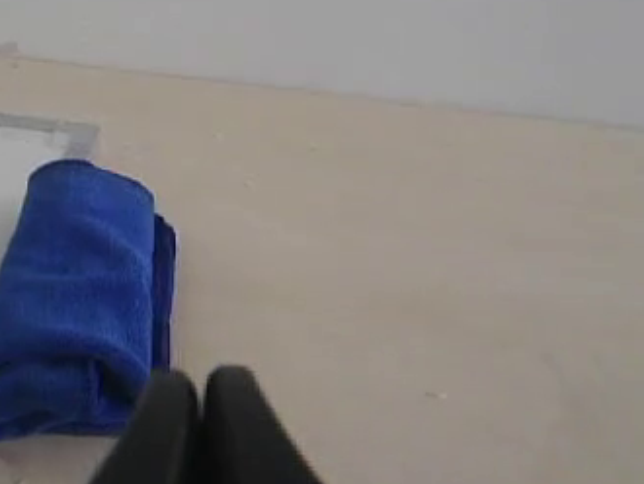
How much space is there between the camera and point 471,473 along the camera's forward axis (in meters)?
0.396

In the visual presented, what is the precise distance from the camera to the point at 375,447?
15.70 inches

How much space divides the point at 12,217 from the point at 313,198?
170 mm

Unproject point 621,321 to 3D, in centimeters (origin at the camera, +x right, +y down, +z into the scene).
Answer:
(14.5, 3.8, 49.7)

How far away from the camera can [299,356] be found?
43.8 cm

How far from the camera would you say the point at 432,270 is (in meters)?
0.510

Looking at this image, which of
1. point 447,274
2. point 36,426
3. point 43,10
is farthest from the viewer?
point 43,10

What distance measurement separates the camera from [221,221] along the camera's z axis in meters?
0.521

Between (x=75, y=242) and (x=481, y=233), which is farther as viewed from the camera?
(x=481, y=233)

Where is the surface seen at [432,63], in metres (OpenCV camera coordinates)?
(0.074, -0.120, 0.654)

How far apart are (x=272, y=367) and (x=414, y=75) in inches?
11.75

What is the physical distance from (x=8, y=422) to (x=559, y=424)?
0.745ft

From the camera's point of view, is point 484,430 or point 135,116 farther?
point 135,116

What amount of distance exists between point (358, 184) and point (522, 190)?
0.325 feet

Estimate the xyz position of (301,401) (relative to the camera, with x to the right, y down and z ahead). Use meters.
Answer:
(-0.009, 0.067, 0.414)

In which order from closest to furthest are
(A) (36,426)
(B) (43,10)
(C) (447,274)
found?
(A) (36,426), (C) (447,274), (B) (43,10)

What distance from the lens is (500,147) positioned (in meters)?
0.640

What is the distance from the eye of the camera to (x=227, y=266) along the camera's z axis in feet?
1.599

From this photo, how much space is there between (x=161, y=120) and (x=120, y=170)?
0.236 feet

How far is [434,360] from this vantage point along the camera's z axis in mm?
451

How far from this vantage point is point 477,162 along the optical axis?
61.8cm

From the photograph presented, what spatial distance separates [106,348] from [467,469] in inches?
5.92
